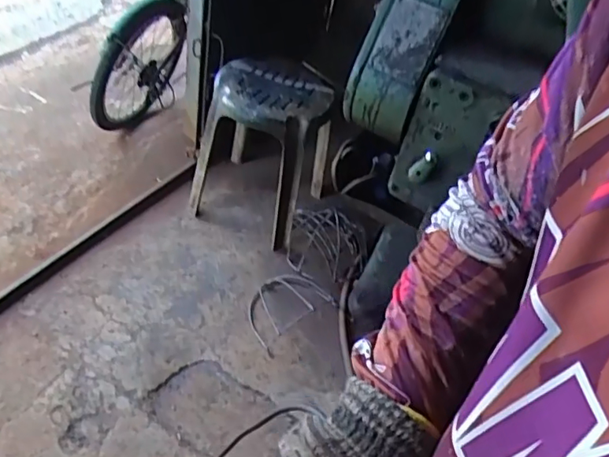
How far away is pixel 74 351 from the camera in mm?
1327

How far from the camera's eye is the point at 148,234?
160.8cm

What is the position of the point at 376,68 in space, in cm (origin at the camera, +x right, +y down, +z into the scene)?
(13.8, -30.8, 107.6)

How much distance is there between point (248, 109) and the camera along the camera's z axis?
4.593 feet

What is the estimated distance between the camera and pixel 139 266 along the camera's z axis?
1.534 meters

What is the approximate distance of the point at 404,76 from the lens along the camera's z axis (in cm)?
106.4

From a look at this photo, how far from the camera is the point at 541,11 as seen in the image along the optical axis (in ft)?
3.304

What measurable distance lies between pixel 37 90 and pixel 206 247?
1.275 m

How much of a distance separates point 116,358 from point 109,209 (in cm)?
53.1

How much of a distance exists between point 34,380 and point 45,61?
63.14 inches

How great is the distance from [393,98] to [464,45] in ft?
0.515

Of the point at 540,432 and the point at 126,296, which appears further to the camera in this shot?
the point at 126,296

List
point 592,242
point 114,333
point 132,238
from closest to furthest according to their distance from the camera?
point 592,242 → point 114,333 → point 132,238

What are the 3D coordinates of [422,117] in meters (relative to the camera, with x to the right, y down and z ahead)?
(0.227, -0.215, 1.077)

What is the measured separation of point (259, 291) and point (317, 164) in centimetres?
43.5

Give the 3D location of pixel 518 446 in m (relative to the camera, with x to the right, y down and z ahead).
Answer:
(0.095, 0.097, 0.251)

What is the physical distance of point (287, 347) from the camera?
1462 mm

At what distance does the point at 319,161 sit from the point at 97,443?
3.171 feet

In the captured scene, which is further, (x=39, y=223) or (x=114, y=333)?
(x=39, y=223)

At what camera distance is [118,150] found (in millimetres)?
1816

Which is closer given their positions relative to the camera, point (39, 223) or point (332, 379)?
point (332, 379)

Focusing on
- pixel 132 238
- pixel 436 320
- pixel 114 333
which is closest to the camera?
pixel 436 320

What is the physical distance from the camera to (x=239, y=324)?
1.471 meters
